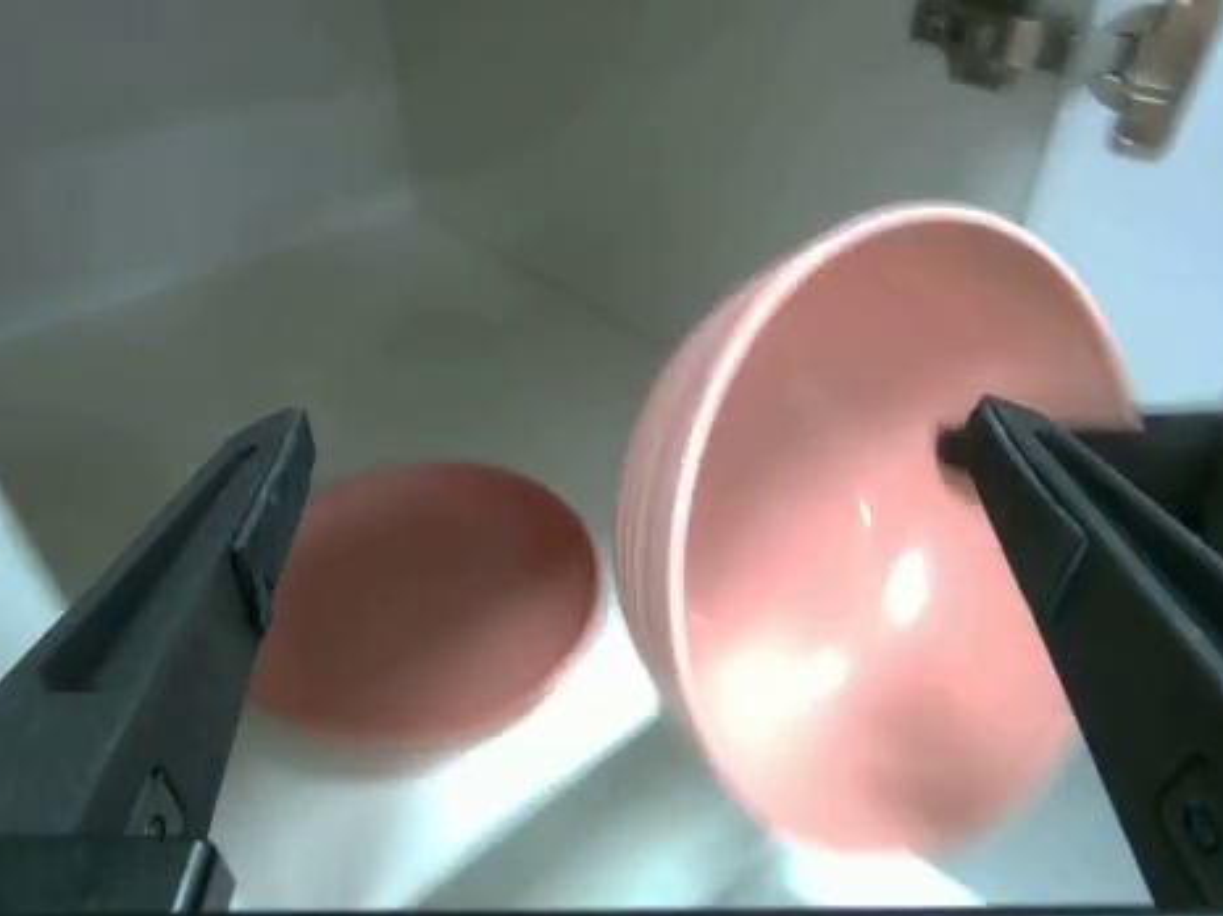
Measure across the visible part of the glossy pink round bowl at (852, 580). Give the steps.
Physical size ≈ 14.9 cm
Opposite edges: (800, 838), (928, 206)
Size in the image = sqrt((928 - 800)^2 + (838 - 206)^2) = 645 px
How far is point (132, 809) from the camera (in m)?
0.07
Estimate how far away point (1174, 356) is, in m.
0.34
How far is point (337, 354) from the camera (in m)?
0.59
